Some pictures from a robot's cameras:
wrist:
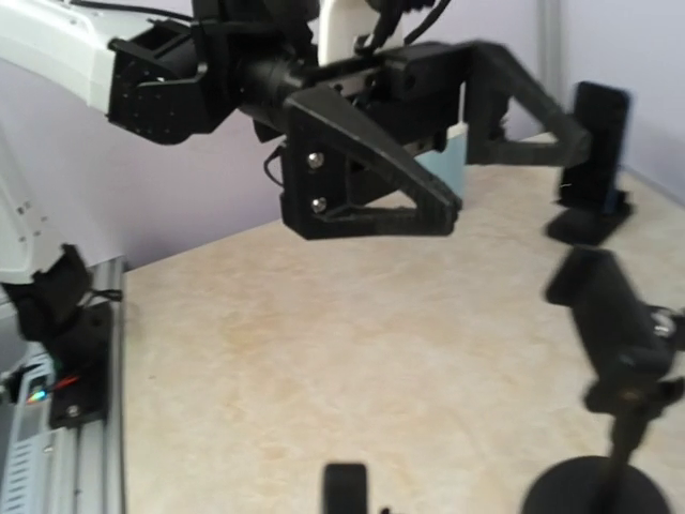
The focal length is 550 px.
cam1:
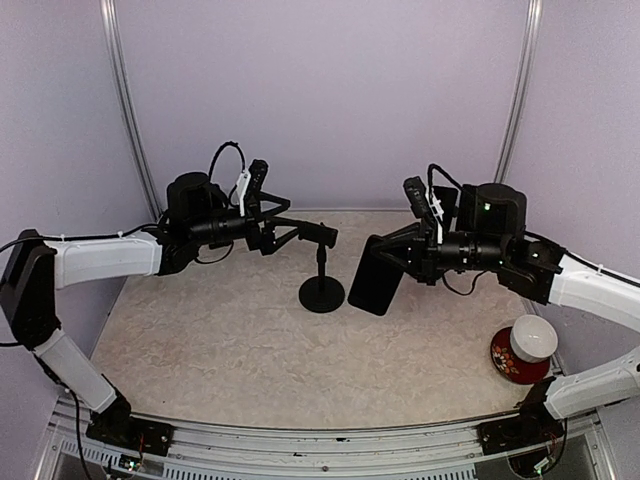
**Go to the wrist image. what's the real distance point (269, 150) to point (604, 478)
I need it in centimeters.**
61.8

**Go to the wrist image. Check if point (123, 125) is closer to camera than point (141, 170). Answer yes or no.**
yes

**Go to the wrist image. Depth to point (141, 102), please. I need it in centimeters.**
32.5

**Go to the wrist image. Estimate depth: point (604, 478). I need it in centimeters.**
30.6

